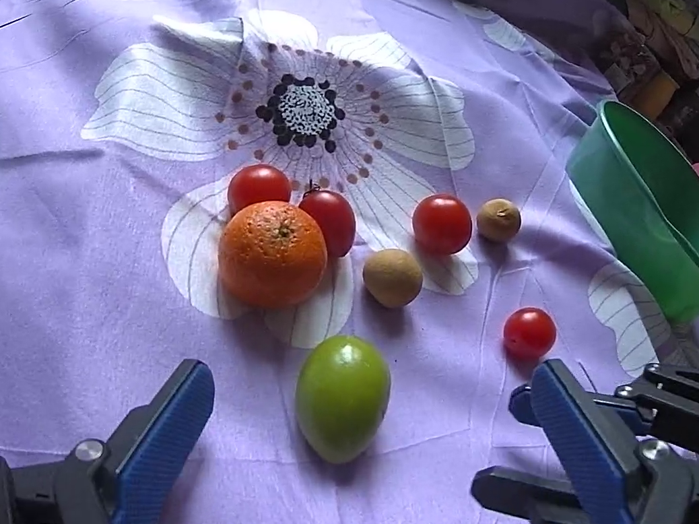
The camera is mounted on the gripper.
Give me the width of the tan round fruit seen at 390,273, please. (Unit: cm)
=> 2.6cm
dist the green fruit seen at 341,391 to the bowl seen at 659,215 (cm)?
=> 21.5cm
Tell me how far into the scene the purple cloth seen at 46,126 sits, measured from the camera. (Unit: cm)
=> 13.8cm
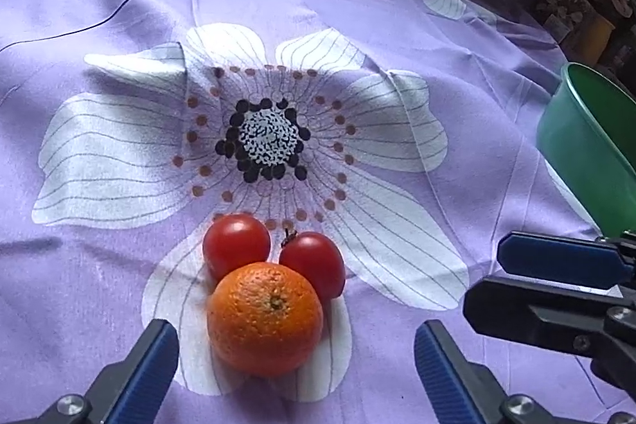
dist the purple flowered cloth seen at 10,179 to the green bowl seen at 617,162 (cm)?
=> 34.0cm
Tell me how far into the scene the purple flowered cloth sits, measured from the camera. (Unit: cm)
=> 14.4cm
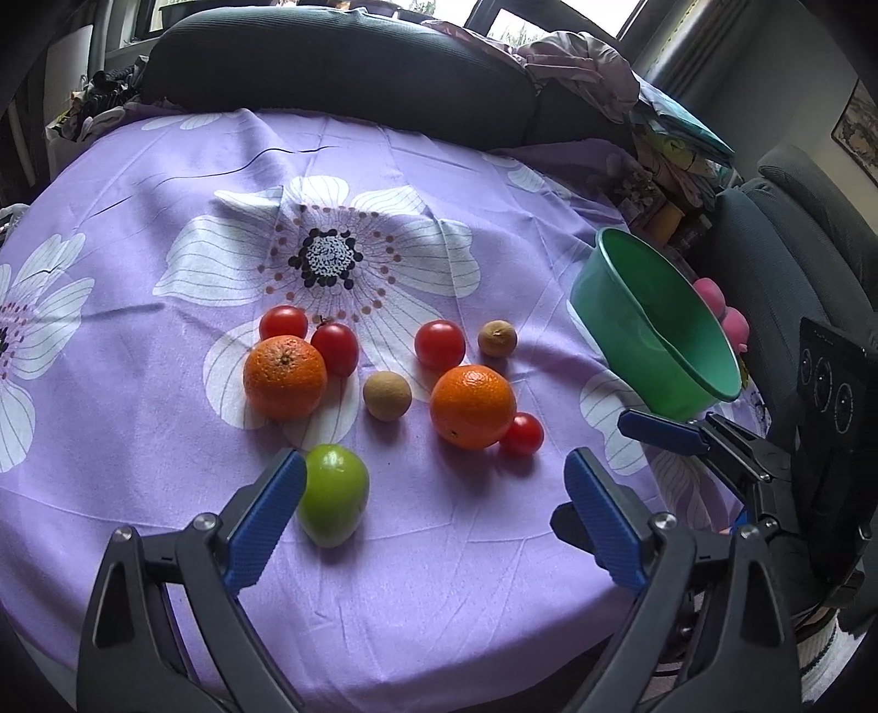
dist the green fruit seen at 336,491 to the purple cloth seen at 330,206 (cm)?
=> 20.2cm
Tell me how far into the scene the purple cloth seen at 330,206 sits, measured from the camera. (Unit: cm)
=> 22.7cm
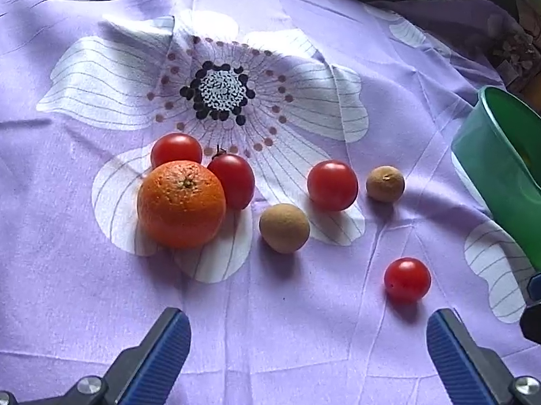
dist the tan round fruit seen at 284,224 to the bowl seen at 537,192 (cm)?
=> 17.7cm
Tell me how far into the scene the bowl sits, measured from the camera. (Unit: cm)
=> 21.4cm
